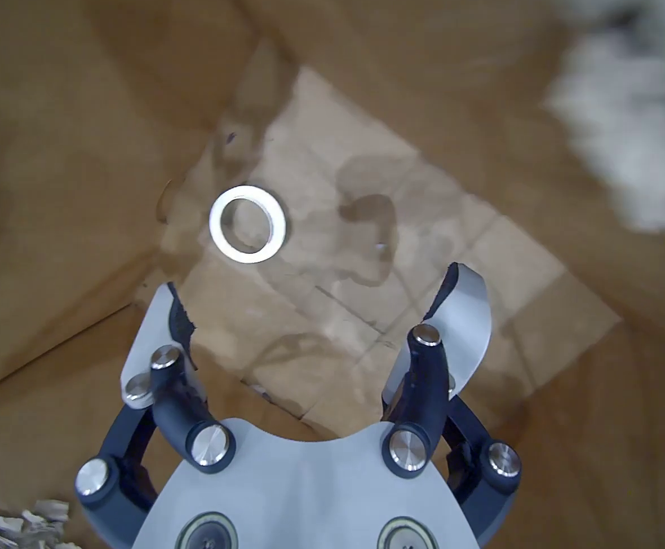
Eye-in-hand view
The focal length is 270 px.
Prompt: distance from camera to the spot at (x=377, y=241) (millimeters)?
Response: 177 mm.

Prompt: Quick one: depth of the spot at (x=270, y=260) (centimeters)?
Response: 18.8 cm.

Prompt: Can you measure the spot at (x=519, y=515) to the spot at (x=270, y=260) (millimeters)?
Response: 233 mm.

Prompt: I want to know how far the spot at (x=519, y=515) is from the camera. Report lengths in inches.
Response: 6.6 in.

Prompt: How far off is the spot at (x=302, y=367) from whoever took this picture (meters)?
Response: 0.215 m.

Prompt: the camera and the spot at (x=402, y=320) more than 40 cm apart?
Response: No.

